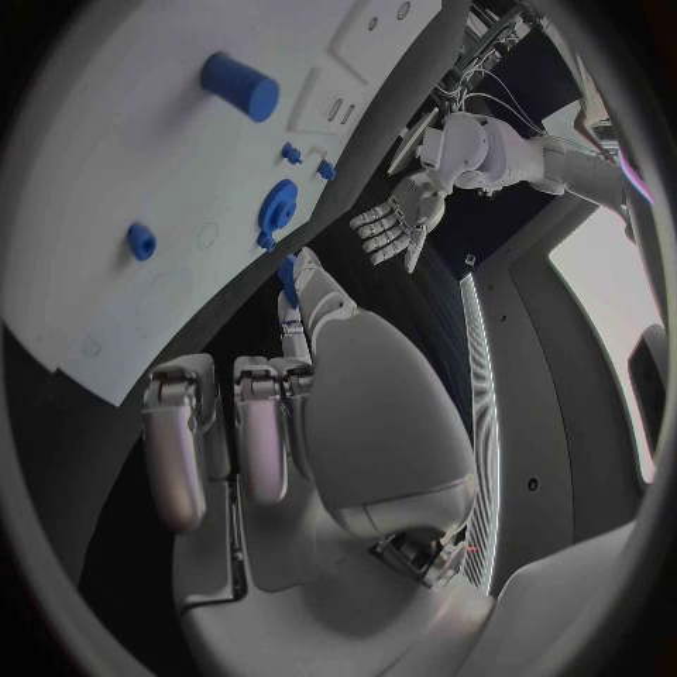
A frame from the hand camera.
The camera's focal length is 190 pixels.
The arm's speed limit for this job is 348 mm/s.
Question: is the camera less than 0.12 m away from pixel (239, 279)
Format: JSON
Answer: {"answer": false}

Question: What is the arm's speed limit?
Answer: 348 mm/s

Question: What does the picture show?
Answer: A wrist-camera view of a grey robot hand pinching a small blue part beside a white surface with blue parts on it, with another robot hand in the background.

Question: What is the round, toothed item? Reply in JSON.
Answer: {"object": "blue gear"}

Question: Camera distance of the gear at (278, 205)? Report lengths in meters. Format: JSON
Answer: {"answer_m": 0.20}

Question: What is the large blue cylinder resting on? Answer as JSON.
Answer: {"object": "large blue cylinder", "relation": "on", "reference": "white surface"}

